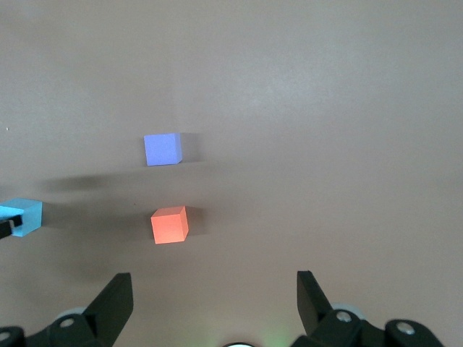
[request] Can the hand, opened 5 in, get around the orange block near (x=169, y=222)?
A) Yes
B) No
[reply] A
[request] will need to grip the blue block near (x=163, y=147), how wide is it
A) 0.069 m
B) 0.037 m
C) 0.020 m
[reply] A
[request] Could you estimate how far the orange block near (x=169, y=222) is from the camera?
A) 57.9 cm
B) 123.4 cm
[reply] A
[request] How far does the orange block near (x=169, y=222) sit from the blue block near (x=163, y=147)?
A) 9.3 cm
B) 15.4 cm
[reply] B
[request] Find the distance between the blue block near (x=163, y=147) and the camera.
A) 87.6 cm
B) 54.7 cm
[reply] B
